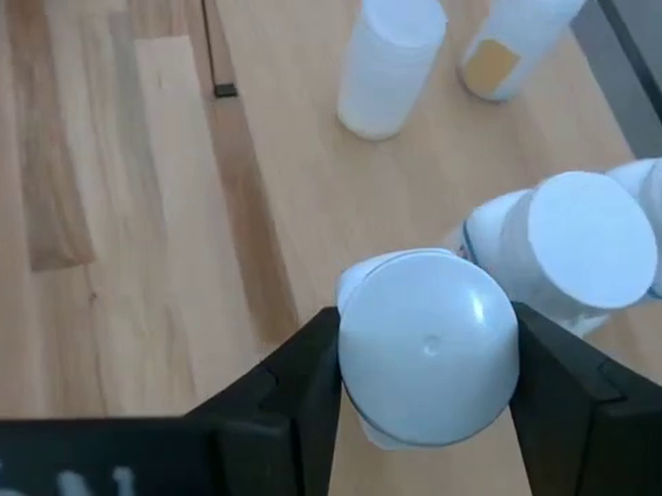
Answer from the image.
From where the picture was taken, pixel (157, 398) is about twelve inches away.
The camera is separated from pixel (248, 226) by fourteen inches.
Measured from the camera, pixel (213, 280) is thirteen inches away.
